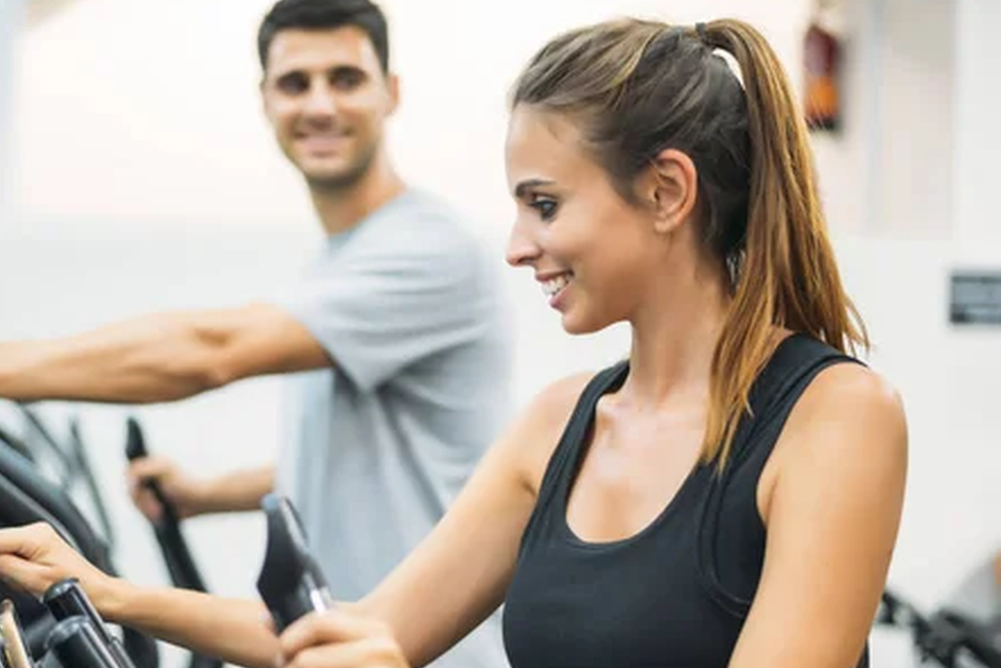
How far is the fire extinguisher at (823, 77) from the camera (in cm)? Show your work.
Edge pixels: (817, 22), (817, 131)
Physical size ≈ 32.1 cm
Size in the image = 131 - 22 = 109 px
Focal length ≈ 1810 px
Depth = focal length · physical size / size in the image = 1810 · 32.1 / 109 = 533.0 cm
